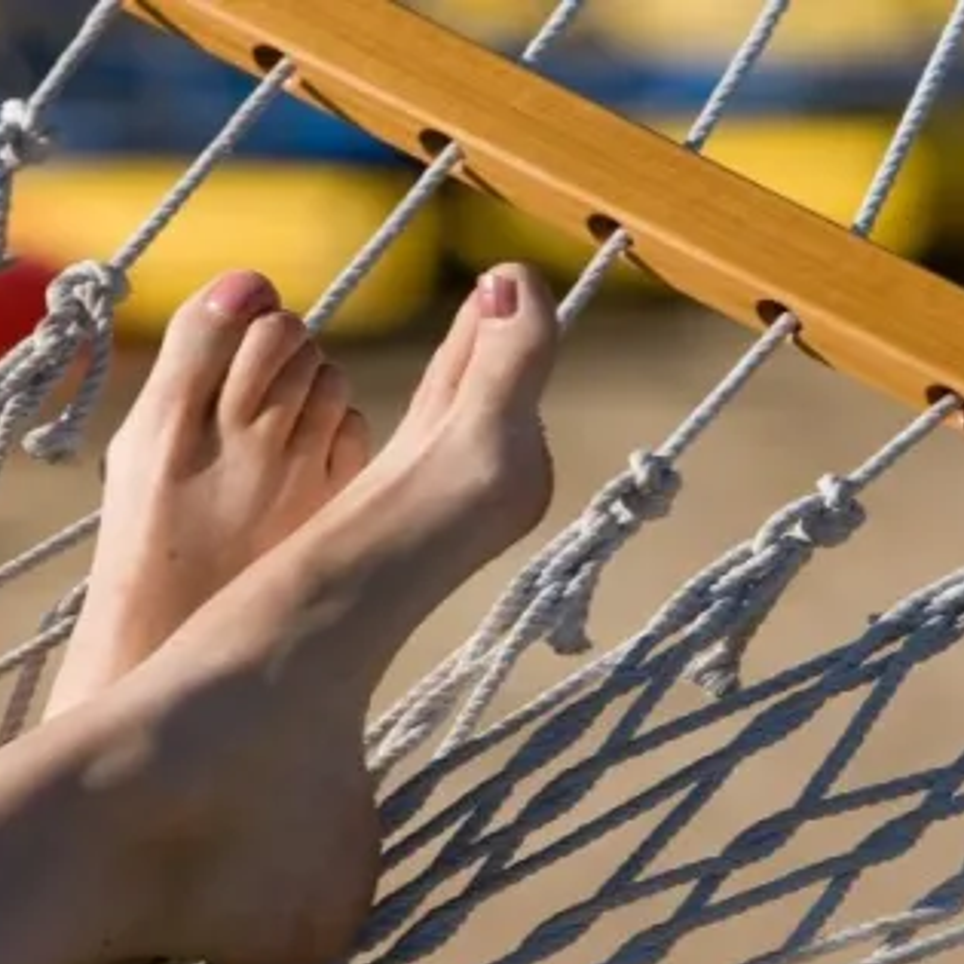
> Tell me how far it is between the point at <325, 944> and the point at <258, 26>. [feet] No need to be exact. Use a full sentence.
The vector from the point at <325, 944> to the point at <258, 26> has a length of 1 foot.
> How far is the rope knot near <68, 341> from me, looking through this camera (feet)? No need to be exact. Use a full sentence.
The depth of the rope knot near <68, 341> is 5 feet.
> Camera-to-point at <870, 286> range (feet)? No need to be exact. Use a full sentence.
The camera sees the point at <870, 286> at a depth of 4 feet.
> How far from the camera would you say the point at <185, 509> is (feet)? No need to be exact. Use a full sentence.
The point at <185, 509> is at a depth of 5 feet.
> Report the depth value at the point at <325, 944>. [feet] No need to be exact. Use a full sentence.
The range from the camera to the point at <325, 944> is 4 feet.
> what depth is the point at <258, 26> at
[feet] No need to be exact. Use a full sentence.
The distance from the camera to the point at <258, 26> is 5 feet.
